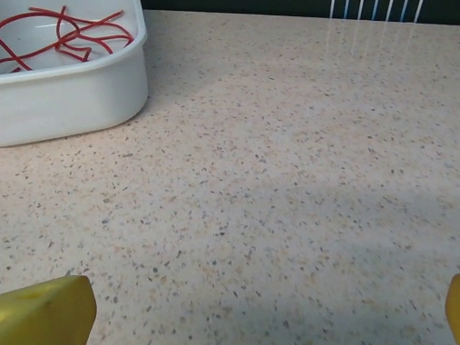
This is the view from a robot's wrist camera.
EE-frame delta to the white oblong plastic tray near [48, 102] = left by 15 cm, then up by 0 cm, then forward by 17 cm
